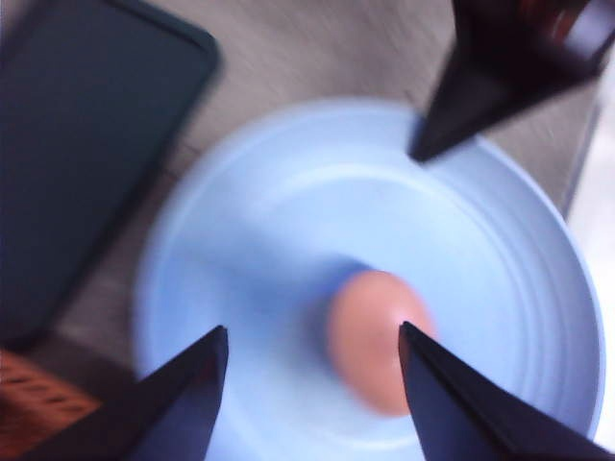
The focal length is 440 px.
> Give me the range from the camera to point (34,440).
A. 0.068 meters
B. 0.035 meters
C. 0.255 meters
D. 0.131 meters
C.
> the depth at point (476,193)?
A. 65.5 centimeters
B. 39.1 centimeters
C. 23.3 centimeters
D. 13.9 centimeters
C.
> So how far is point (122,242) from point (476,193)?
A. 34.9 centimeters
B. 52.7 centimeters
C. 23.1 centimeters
C.
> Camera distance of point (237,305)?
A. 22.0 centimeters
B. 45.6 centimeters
A.
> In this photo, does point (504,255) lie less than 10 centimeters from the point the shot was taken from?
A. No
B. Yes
A.
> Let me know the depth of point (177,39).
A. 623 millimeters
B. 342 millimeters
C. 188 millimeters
B.
